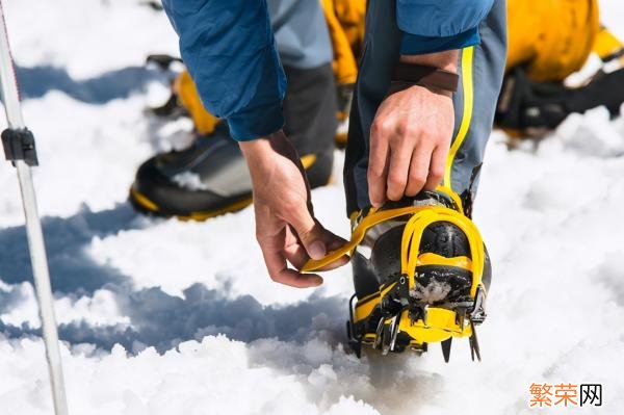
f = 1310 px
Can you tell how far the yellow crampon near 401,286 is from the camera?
about 4.0 feet
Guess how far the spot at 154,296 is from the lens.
about 5.0 feet
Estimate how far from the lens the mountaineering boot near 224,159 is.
about 6.0 feet
